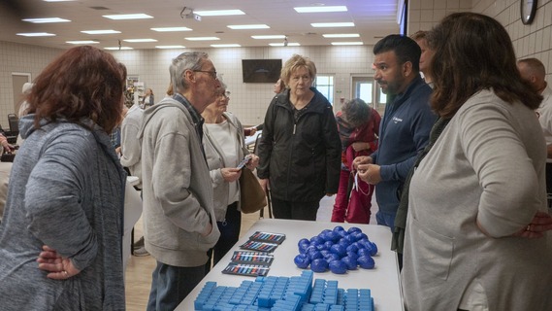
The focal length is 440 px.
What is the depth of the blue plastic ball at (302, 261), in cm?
174.0
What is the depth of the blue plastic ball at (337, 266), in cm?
169.1
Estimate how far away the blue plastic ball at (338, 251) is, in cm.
181.3
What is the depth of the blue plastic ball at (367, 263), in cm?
174.9
